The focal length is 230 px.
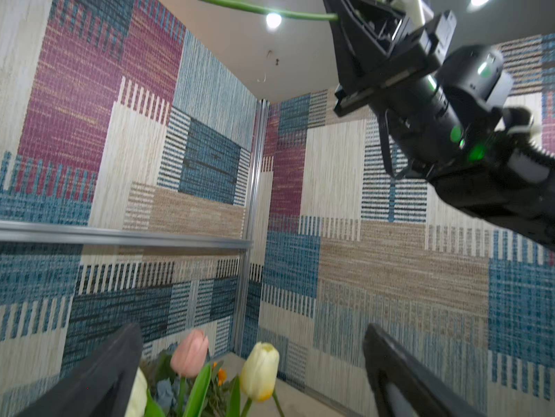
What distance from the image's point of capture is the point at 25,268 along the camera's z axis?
37.6 centimetres

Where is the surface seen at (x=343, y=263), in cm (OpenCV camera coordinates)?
(20.0, 16.0, 76.1)

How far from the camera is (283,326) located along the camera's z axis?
0.837 metres

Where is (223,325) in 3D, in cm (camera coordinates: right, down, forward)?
(-21.0, 41.2, 87.5)

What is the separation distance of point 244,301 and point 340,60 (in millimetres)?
869

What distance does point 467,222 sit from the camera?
0.618 m

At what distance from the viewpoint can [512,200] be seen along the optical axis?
0.258m

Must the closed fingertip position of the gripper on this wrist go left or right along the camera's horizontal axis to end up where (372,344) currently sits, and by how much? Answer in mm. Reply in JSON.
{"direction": "right", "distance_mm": 46}

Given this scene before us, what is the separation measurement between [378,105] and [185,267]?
2.167ft

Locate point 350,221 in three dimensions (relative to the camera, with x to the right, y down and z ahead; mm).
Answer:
(223, 38, 762)

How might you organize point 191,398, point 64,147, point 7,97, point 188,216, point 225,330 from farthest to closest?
1. point 225,330
2. point 188,216
3. point 64,147
4. point 7,97
5. point 191,398

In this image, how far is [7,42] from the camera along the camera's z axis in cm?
31.7

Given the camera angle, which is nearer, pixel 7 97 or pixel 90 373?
pixel 90 373

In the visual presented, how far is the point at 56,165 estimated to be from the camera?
15.56 inches

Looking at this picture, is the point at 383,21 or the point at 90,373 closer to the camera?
the point at 90,373

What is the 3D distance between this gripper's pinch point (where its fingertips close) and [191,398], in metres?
0.210

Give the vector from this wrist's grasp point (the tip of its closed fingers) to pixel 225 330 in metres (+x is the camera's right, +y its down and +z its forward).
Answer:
(-0.195, 0.387, 0.790)

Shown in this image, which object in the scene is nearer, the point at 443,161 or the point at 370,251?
the point at 443,161

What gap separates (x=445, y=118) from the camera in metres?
0.245

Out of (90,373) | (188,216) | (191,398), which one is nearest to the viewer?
(90,373)

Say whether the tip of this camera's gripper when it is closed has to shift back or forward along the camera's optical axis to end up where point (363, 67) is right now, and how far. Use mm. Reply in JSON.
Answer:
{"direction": "forward", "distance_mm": 129}

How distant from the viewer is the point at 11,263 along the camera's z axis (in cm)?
35.8

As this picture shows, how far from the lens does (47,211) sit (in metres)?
0.391

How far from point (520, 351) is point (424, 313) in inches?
6.48

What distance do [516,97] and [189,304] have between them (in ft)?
3.244

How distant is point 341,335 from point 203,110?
773 millimetres

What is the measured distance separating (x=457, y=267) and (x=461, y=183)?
434 millimetres
